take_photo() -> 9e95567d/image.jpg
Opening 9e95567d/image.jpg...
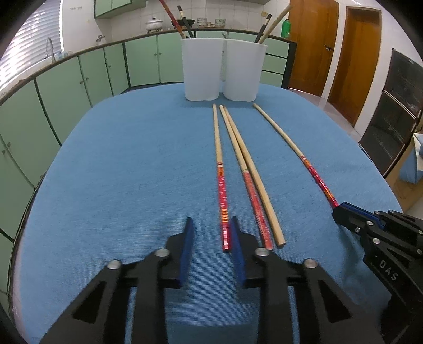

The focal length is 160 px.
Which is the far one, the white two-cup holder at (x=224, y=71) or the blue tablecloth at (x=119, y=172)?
The white two-cup holder sits farther back.
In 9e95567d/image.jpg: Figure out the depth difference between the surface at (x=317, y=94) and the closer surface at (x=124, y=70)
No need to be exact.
Looks like 56 centimeters.
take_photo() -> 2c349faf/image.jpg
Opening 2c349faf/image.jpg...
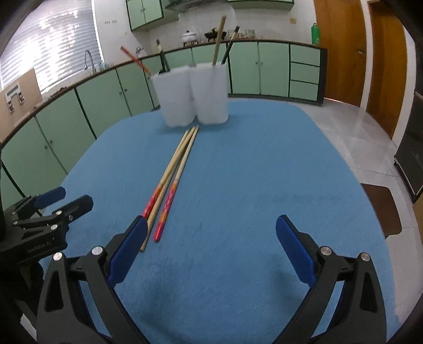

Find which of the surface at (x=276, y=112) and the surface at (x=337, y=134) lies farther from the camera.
Farther: the surface at (x=337, y=134)
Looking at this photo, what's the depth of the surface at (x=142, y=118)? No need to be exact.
43 centimeters or so.
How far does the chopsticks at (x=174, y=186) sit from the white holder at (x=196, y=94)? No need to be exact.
It's about 19 centimeters.
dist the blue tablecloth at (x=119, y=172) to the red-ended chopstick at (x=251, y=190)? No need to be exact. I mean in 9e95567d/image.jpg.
Roughly 14 centimeters.
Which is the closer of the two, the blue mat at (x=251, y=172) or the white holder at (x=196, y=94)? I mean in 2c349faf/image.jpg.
The blue mat is the nearer one.
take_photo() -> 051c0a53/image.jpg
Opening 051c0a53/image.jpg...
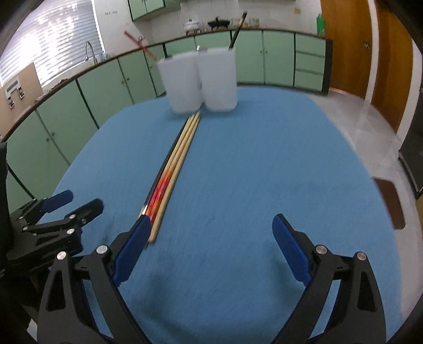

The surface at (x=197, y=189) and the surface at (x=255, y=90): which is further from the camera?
The surface at (x=255, y=90) is the more distant one.
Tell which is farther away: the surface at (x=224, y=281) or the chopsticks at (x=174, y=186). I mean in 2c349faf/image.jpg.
the chopsticks at (x=174, y=186)
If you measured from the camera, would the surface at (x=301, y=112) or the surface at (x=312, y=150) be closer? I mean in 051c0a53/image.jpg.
The nearer one is the surface at (x=312, y=150).
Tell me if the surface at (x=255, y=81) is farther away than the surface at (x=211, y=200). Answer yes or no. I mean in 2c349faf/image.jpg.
yes
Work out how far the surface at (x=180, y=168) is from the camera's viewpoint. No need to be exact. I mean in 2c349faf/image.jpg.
Approximately 23 centimeters.
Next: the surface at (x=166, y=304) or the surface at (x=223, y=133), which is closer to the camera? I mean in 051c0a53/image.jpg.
The surface at (x=166, y=304) is in front.
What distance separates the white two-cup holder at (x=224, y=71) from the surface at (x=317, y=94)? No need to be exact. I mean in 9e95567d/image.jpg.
That's roughly 289 centimeters.
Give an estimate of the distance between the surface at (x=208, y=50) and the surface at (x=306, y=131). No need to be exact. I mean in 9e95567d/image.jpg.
About 21 centimeters apart.
